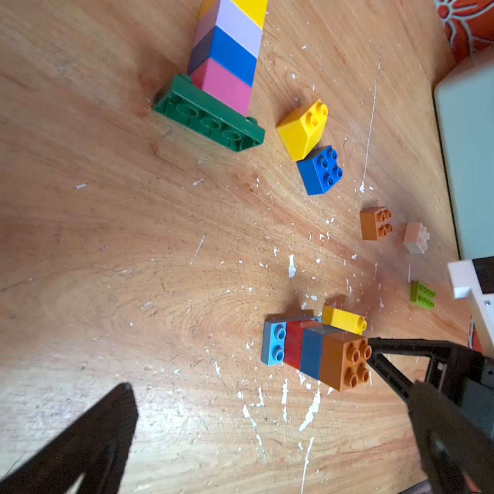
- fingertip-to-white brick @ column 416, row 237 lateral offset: Right 207 mm.
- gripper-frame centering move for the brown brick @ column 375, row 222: Right 119 mm, down 37 mm.
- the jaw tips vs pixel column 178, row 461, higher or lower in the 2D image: Higher.
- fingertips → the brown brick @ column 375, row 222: 256 mm.
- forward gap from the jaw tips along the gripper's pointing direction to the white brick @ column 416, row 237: 287 mm.
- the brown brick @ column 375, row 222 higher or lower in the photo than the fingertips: Higher.
